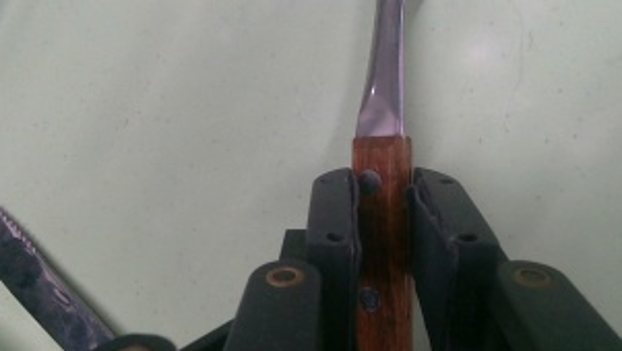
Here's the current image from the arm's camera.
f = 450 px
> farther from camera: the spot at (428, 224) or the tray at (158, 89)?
tray at (158, 89)
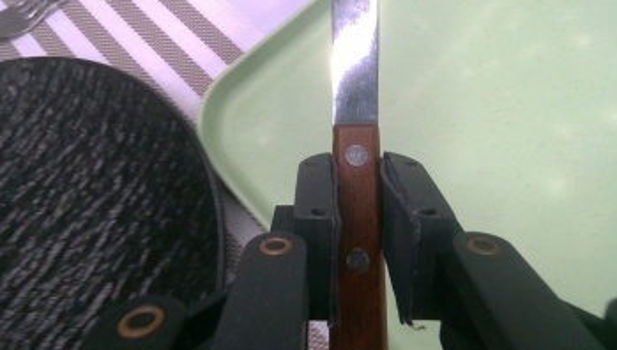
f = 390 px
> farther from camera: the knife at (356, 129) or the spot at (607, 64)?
spot at (607, 64)
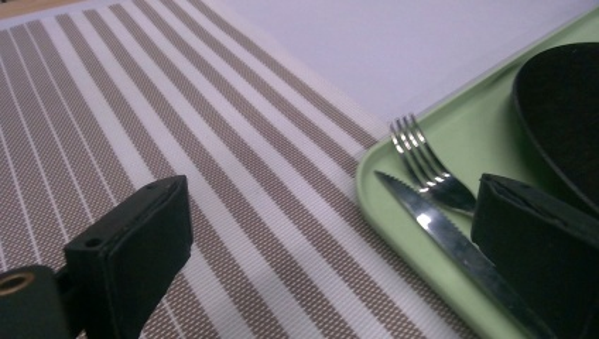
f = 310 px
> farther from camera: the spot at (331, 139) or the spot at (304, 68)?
spot at (304, 68)
